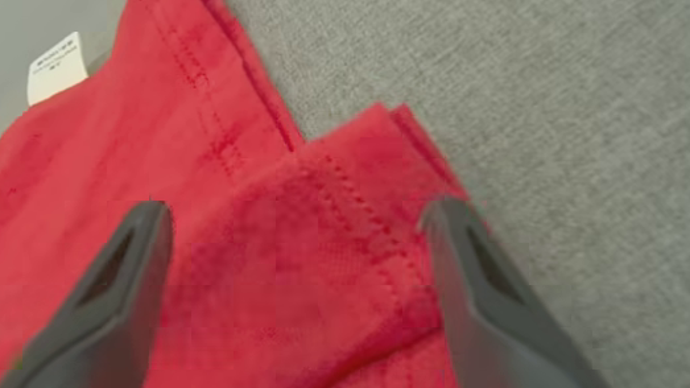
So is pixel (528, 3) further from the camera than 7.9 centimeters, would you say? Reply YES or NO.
YES.
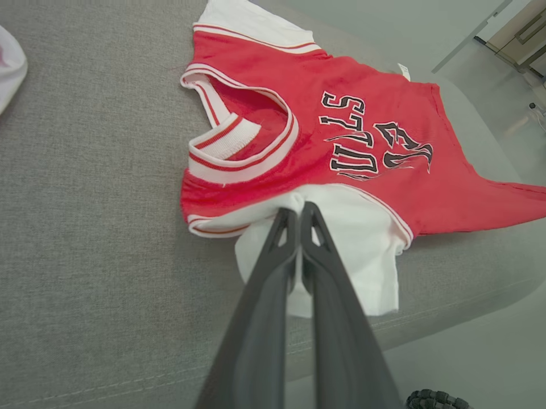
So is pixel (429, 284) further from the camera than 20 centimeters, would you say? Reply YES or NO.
YES.
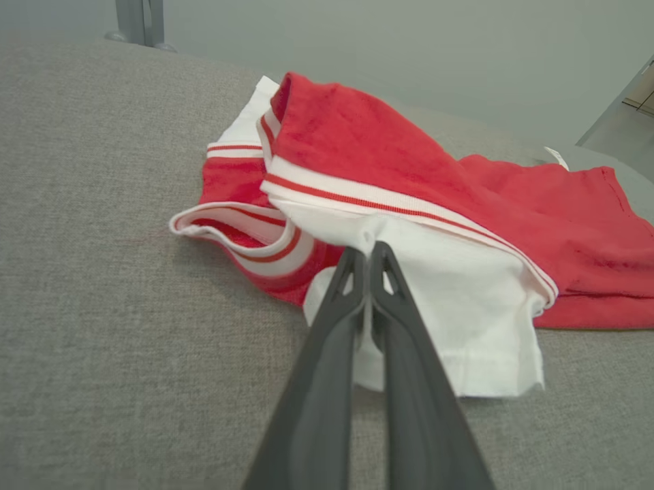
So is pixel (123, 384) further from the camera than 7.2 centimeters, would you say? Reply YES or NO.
YES.
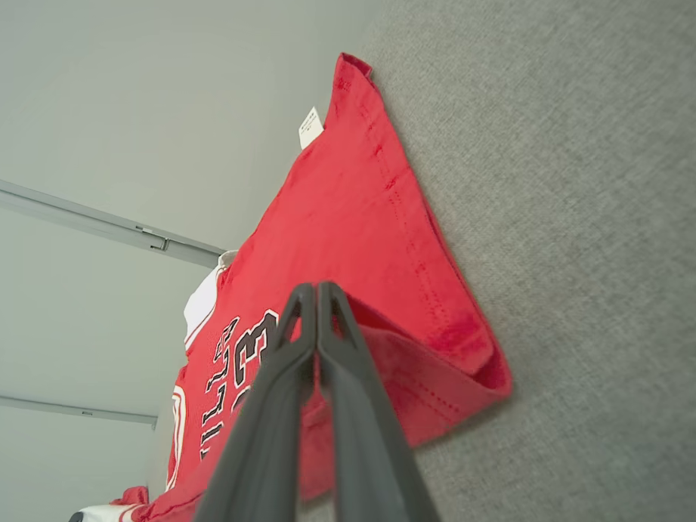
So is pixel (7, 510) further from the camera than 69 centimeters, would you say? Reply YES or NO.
YES.
